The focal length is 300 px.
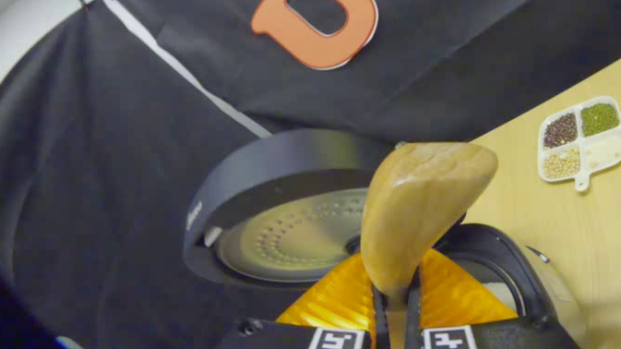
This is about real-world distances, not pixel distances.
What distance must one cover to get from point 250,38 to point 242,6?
0.11 m

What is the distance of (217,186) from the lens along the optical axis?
182 mm

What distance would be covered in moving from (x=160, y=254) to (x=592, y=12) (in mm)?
1560

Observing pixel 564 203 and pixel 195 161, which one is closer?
pixel 564 203

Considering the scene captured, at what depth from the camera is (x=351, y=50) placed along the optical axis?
0.66 m

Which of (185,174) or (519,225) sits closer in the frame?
(519,225)

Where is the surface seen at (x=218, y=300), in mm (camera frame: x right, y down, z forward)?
(-388, 557, 1022)

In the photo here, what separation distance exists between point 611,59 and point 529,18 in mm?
241

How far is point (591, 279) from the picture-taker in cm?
22.4

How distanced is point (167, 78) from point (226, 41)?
0.25 metres

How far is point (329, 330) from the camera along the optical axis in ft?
0.25

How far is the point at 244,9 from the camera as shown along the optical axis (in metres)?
0.68

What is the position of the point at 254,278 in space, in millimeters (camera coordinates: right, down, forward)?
(-65, 125, 296)

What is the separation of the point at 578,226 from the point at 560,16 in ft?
1.60

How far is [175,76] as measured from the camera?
0.83 metres

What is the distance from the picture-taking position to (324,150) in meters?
0.17

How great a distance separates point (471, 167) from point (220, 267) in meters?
0.24

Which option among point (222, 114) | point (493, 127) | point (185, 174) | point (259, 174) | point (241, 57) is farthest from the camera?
point (185, 174)

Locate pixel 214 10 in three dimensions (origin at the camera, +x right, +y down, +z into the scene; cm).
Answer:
(-31.6, -50.7, 71.1)

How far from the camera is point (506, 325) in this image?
61 millimetres

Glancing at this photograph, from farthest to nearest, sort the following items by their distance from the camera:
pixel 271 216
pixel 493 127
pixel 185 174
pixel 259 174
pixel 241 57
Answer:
pixel 185 174, pixel 241 57, pixel 493 127, pixel 271 216, pixel 259 174

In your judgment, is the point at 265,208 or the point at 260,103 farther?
the point at 260,103

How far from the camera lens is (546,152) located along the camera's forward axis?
0.40 meters
